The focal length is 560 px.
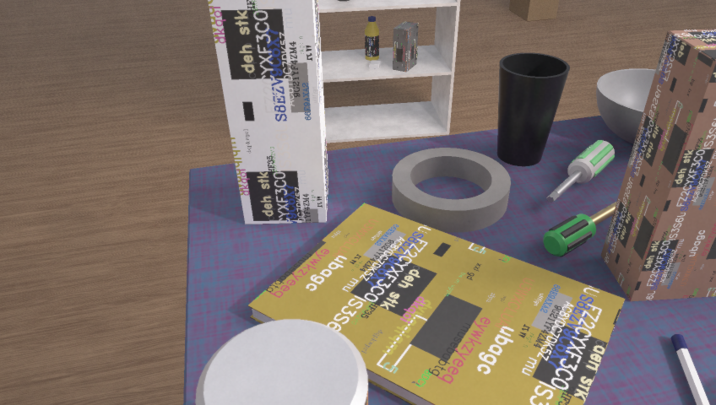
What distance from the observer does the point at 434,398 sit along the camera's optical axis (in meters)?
0.34

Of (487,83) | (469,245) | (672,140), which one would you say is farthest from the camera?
(487,83)

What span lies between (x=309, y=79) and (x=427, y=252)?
0.546 feet

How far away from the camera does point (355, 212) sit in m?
0.51

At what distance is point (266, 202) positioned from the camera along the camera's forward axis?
0.50m

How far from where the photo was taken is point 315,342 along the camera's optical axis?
0.26 m

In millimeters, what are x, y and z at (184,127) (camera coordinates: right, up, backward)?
(-722, 311, -2351)

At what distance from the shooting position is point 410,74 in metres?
2.10

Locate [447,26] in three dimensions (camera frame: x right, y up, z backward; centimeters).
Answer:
(33.6, 65.8, -211.0)

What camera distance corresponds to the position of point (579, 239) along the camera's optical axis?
464 millimetres

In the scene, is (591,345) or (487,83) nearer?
(591,345)

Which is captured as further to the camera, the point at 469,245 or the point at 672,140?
the point at 469,245

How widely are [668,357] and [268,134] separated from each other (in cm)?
33.5

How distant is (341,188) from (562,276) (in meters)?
0.23

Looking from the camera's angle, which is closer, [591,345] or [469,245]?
[591,345]

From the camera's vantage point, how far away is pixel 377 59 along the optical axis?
222.5cm

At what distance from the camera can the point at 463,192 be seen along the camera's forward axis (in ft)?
1.81

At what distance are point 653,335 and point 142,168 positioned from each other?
1.98 meters

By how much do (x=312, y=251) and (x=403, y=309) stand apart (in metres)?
0.10

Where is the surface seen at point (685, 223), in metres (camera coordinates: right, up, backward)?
(0.223, -0.014, -0.385)

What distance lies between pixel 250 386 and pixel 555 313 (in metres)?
0.25

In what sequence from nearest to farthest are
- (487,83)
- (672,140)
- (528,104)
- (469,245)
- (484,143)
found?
(672,140)
(469,245)
(528,104)
(484,143)
(487,83)

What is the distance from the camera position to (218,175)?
0.59 metres
